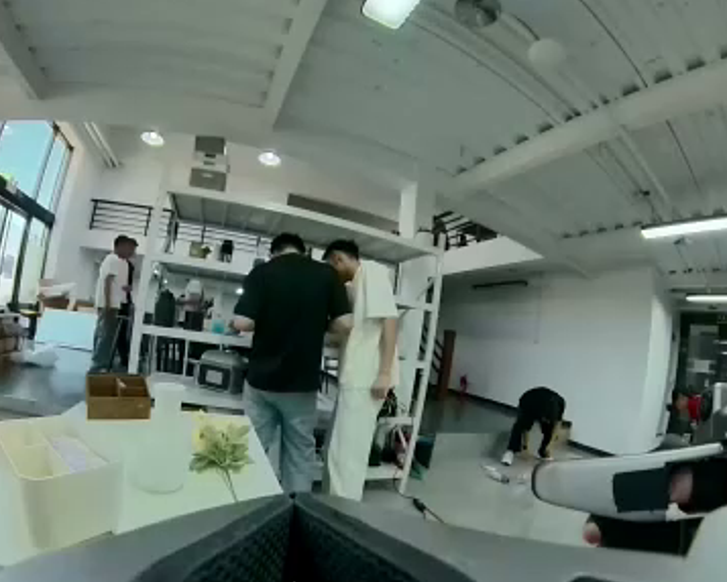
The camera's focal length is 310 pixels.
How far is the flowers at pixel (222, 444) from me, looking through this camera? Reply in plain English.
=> Somewhere near 0.57 m.
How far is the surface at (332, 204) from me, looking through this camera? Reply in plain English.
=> Somewhere near 7.32 m.
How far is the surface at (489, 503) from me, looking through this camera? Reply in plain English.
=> Somewhere near 1.99 m.
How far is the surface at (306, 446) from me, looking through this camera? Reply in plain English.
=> Somewhere near 1.40 m.
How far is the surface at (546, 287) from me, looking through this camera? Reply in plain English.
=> Somewhere near 5.31 m.
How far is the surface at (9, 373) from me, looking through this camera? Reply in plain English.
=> Somewhere near 1.58 m.
